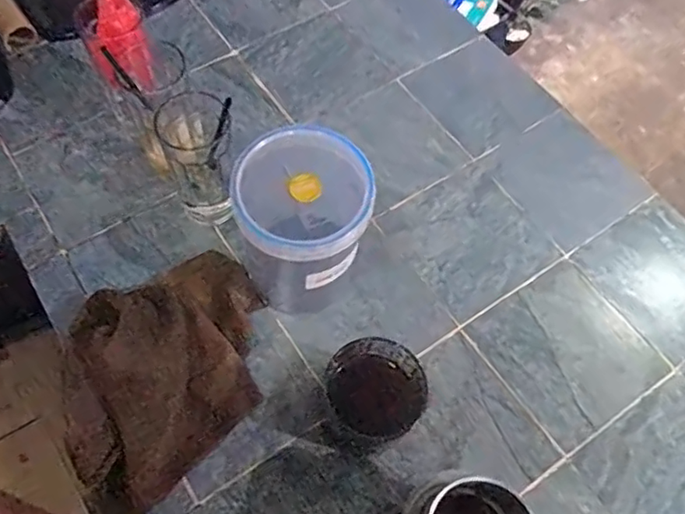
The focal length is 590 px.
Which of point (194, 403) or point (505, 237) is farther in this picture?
point (505, 237)

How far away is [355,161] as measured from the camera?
0.485 meters

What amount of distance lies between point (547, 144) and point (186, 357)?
0.492 meters

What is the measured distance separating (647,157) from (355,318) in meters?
1.820

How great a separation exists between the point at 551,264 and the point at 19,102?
67.5cm

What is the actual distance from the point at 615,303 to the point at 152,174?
0.523m

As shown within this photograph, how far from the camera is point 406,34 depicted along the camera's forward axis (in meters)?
0.800

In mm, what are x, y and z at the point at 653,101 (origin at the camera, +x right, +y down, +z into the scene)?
(1149, -576, 2268)

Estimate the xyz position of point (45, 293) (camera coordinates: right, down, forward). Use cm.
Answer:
(-31.7, 3.9, 60.6)

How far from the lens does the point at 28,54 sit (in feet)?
2.489

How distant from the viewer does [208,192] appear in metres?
0.642

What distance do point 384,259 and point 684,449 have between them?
33.0 cm

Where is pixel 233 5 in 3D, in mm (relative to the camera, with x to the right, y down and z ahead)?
(-154, -354, 820)

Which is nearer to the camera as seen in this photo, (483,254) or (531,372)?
(531,372)

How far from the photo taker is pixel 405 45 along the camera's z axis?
791mm

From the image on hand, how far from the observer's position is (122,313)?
548 millimetres

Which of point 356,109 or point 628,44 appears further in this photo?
point 628,44

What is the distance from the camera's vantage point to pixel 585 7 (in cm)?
242.8

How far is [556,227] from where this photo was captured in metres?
0.675

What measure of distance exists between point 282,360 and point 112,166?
1.015 ft

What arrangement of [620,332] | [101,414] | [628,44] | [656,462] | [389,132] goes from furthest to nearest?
[628,44] → [389,132] → [620,332] → [656,462] → [101,414]

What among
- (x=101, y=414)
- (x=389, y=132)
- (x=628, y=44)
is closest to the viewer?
(x=101, y=414)

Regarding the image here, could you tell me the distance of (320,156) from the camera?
523mm
